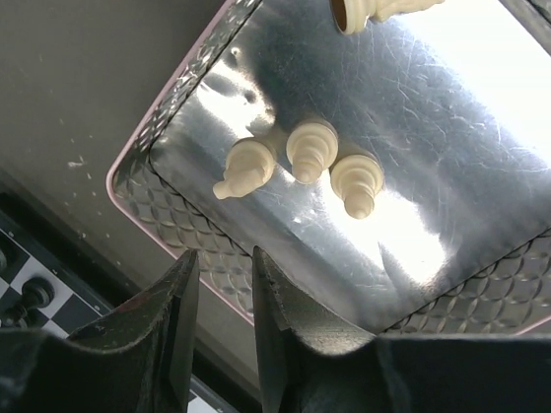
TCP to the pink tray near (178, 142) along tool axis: 3.1 in.
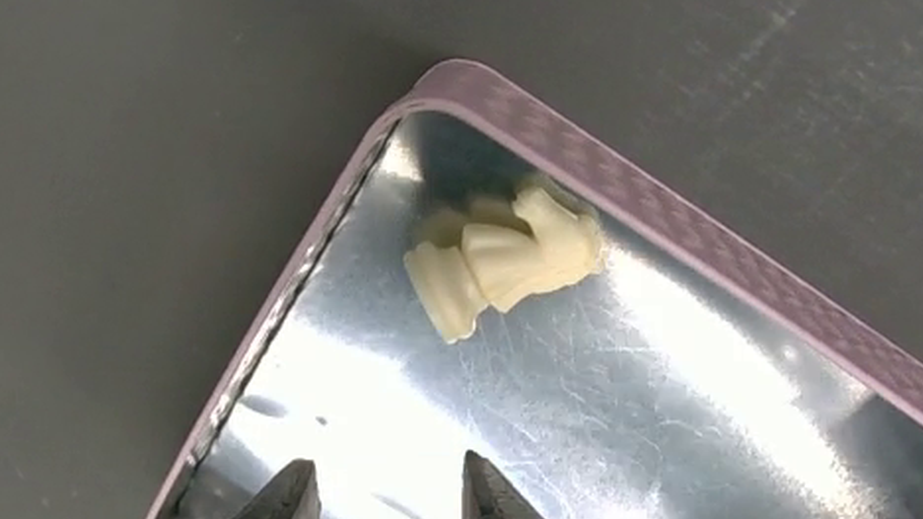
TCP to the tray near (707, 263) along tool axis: 0.8 in.
